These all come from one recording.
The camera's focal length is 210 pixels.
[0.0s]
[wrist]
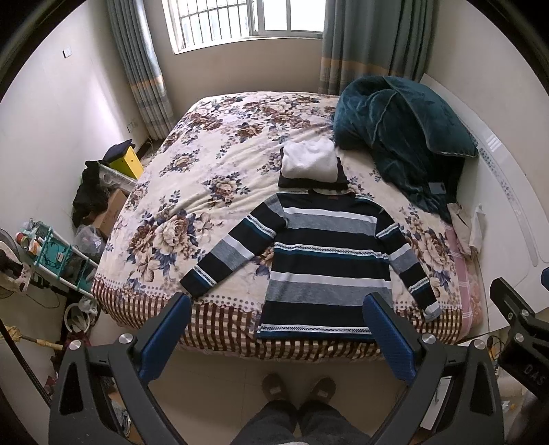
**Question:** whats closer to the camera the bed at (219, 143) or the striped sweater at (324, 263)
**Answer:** the striped sweater

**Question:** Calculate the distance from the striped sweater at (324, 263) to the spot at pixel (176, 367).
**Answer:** 99 cm

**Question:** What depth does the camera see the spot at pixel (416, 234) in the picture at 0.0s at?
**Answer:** 77 cm

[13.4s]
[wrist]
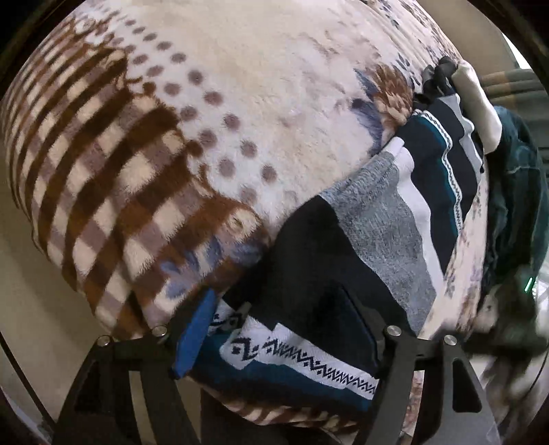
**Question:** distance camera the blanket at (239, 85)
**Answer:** 10 cm

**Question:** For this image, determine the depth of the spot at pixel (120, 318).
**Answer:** 8 cm

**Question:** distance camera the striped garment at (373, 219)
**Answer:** 14 cm

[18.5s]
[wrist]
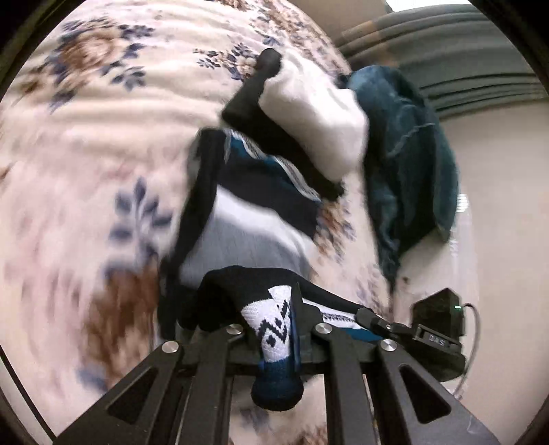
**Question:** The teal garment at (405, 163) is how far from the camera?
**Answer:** 63 cm

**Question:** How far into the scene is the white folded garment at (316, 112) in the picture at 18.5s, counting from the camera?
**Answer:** 28 cm

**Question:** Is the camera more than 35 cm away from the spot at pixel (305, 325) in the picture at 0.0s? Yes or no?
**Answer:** yes

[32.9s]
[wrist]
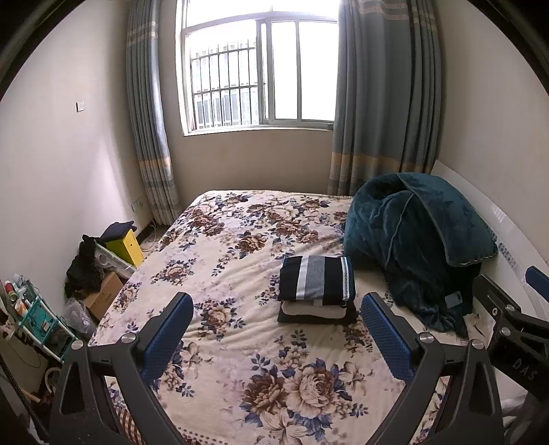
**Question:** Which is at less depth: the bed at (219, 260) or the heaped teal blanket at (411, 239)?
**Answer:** the heaped teal blanket

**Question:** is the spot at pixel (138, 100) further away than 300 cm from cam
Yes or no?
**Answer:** no

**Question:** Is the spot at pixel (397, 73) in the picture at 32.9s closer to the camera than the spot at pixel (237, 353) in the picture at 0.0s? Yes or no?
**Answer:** no

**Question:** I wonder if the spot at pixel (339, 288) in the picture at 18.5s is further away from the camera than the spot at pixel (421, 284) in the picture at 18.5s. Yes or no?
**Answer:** no

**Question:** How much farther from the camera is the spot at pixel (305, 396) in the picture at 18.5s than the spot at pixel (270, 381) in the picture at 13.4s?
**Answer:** 22 cm

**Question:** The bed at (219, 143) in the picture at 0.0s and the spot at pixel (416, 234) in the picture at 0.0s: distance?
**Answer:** 112 cm

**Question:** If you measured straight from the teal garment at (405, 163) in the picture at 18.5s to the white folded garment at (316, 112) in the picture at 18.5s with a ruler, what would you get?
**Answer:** 53 cm

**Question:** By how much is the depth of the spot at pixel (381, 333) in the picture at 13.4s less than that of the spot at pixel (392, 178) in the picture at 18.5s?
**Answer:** 56 cm

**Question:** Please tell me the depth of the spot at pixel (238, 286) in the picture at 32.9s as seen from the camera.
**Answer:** 91 cm

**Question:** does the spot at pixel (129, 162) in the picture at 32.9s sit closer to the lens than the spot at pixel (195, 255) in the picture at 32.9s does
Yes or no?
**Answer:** no

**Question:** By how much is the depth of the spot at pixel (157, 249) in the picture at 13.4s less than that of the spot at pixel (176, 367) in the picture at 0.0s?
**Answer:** 77 cm

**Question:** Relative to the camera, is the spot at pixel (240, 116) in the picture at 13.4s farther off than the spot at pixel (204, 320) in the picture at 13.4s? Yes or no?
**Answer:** yes

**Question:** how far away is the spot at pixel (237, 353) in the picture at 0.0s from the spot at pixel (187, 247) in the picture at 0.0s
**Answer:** 43 cm

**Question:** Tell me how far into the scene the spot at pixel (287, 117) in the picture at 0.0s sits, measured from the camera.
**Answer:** 125 cm

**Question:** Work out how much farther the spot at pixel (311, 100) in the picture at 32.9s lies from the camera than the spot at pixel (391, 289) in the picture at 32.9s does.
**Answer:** 71 cm

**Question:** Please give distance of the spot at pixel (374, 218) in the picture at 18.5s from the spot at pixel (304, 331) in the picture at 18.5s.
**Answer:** 68 cm

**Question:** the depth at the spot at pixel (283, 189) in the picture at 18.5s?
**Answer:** 24 cm

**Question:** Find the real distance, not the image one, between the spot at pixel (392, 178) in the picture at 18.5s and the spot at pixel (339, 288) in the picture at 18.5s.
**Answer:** 44 cm

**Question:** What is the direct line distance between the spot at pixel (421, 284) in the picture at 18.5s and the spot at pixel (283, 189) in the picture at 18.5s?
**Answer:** 100 cm

